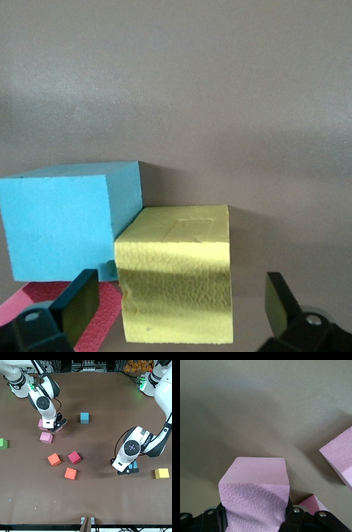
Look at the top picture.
(1) Starting from the current fingertip position, how should the arm move in the gripper frame to reach the light blue foam cube at (66, 215) in meters? Reply in plain English.
Solution: 0.059 metres left, 0.044 metres up and 0.013 metres back in the hand's frame.
(2) Along the direction of approach, how far does the crimson foam cube at (103, 317) lie ahead of the tips in meters? Tell me briefly.
Solution: It's 0.026 metres.
(3) Is the crimson foam cube at (103, 317) leftward or rightward of the gripper? Tell me briefly.
Solution: Left.
(4) Determine the lateral and vertical displacement of the end effector required to align it with the yellow foam cube at (177, 275) in the end effector's frame. (in meters) Tell me briefly.
Solution: Translate 0.001 metres left and 0.015 metres up.
(5) Robot, how far up or down in your own frame do you need to shift to line up with the crimson foam cube at (103, 317) in meters? Tell me briefly.
Solution: Looks like 0.035 metres down.
